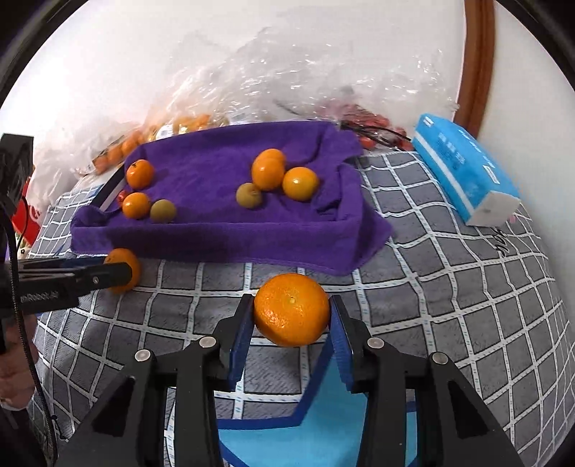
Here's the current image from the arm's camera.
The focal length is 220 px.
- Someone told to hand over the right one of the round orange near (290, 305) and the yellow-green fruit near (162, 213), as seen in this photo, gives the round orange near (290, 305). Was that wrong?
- No.
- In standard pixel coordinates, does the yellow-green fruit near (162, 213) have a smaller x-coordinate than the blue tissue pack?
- Yes.
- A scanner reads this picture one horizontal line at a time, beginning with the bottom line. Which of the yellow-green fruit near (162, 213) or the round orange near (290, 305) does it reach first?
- The round orange.
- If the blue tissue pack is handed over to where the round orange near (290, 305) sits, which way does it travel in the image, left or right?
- Left.
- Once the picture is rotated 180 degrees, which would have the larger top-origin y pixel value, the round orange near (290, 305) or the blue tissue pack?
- The blue tissue pack.
